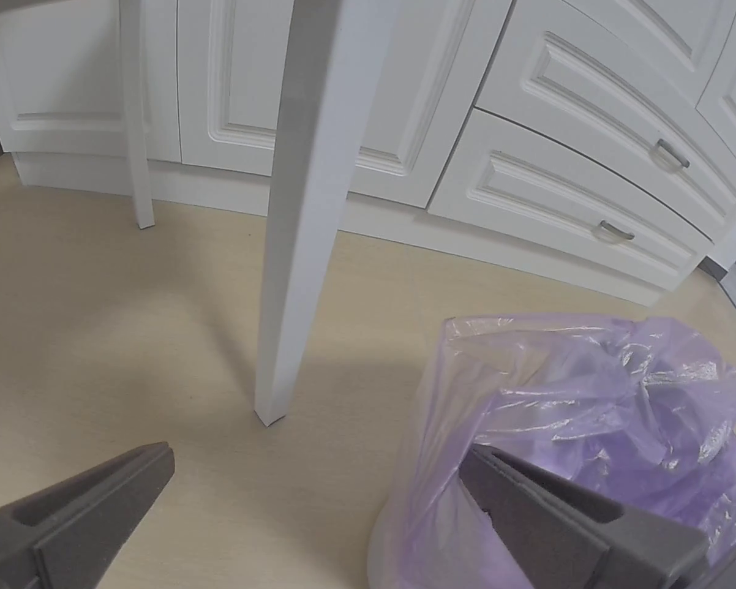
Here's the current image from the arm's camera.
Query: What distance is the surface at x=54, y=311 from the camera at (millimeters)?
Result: 284 millimeters
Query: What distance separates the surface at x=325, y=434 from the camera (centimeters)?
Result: 31.6 centimeters
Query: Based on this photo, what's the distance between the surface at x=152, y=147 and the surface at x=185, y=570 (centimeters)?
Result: 54.2 centimeters
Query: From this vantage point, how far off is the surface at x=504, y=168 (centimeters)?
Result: 46.5 centimeters
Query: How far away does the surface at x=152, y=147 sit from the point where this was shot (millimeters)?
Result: 389 millimeters
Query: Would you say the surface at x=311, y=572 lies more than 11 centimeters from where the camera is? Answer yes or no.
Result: Yes
